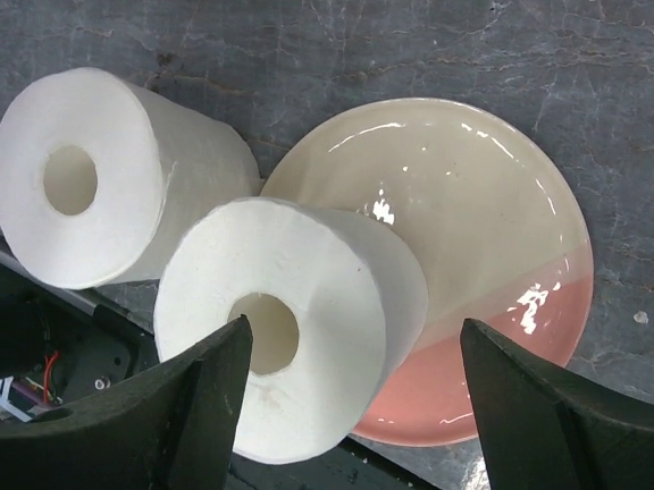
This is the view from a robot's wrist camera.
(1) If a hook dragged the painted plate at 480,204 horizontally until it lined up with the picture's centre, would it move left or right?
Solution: Left
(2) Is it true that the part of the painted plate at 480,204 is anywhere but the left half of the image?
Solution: Yes
